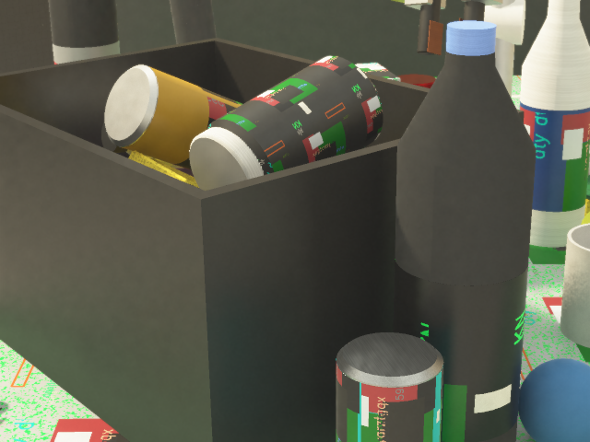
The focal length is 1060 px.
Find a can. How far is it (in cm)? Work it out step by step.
Location: (160, 113)
Edge pixels: (152, 157), (183, 80)
Size in pixels = sqrt((183 - 152)^2 + (157 - 80)^2) = 83 px
Physical size ≈ 6.4 cm
Depth = focal length * physical size / size in pixels = 1060 * 6.4 / 83 = 81.7 cm
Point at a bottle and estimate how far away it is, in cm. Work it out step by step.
Location: (466, 236)
Edge pixels: (395, 228), (529, 234)
Size in pixels = sqrt((529 - 395)^2 + (234 - 228)^2) = 134 px
Physical size ≈ 8.5 cm
Depth = focal length * physical size / size in pixels = 1060 * 8.5 / 134 = 67.2 cm
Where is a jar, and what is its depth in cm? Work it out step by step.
Location: (290, 125)
Edge pixels: (191, 143), (377, 93)
Size in pixels = sqrt((377 - 191)^2 + (143 - 93)^2) = 193 px
Physical size ≈ 14.9 cm
Depth = focal length * physical size / size in pixels = 1060 * 14.9 / 193 = 81.8 cm
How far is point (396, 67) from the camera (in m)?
1.88
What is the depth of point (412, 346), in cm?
66.3
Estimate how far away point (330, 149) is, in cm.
78.9
